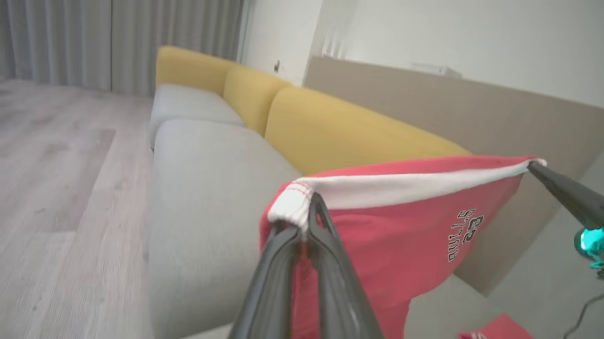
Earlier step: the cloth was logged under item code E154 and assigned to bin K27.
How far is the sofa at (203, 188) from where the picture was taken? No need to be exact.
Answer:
About 69 cm.
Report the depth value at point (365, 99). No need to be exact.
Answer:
122 cm or so.
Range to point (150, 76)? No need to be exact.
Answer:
I'd say 285 cm.
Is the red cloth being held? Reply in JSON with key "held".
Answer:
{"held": true}
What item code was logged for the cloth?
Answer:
The cloth was logged under item code E154.
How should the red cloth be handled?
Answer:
Grip the edge gently, keep it taut.
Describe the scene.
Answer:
Dark gripper fingers hold a red cloth with a white edge and some dark printing on it, while another dark gripper part holds it at the right. Behind it is a long sofa with grey seating and a yellow back, next to a pale wood-look floor. Grey curtains hang in the background.
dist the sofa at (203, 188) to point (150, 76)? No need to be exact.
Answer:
About 300 cm.
